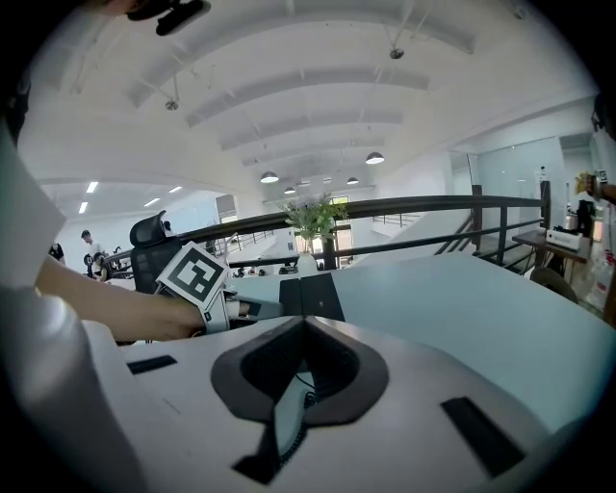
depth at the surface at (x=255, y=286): 23.1 in
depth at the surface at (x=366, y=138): 157.9 in
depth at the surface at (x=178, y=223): 191.3 in
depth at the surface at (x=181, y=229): 191.5 in
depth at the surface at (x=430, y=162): 111.0 in
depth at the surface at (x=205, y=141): 120.8 in
